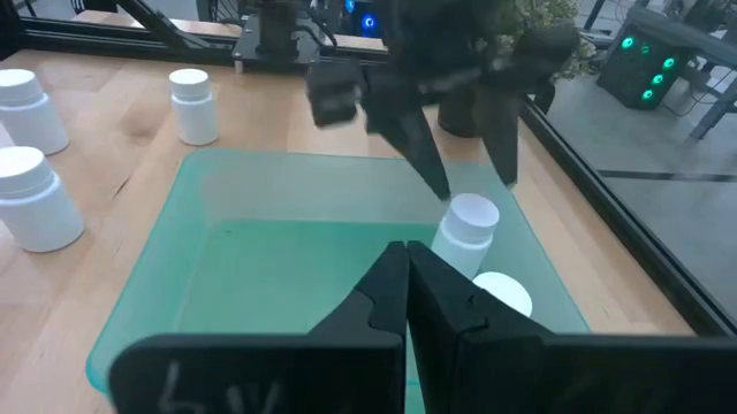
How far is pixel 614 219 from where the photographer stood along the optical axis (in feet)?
1.256

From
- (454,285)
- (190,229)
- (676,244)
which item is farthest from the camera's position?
(676,244)

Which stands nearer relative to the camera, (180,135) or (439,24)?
(439,24)

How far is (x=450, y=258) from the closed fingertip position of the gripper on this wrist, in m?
0.180

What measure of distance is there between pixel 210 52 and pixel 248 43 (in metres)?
0.057

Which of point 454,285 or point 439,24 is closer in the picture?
point 454,285

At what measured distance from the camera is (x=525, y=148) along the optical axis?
49.2 centimetres

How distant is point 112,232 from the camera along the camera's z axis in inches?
11.77

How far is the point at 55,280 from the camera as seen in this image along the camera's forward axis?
0.261 m

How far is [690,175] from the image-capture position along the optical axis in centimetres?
232.2

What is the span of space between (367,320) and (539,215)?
0.371m

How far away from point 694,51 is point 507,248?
354.3 centimetres

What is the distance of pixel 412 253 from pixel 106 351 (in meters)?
0.156

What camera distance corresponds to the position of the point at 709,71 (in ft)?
9.674

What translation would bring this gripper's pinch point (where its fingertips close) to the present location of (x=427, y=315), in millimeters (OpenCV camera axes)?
(2, 5, -29)

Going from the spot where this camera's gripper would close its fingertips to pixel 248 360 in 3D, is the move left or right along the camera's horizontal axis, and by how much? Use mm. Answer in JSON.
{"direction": "left", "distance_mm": 22}

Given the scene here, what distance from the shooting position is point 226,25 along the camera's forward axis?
66.4 cm

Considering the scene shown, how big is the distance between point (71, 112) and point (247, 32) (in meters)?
0.278

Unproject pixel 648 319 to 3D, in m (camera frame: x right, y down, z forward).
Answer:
(0.229, 0.091, 0.304)

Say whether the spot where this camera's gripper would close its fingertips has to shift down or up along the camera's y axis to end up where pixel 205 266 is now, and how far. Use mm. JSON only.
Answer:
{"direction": "down", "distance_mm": 26}

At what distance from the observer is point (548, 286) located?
0.775ft

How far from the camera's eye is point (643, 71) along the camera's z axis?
294.0cm

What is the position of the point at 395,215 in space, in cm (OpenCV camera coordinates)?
(2.5, 0.7, 34.5)

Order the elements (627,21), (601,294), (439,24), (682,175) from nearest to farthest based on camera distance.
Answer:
(439,24) → (601,294) → (682,175) → (627,21)

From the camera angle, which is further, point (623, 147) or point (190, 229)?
point (623, 147)

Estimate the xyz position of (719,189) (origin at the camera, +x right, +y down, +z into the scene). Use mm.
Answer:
(2114, -113, 2246)

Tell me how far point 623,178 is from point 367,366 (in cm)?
262.6
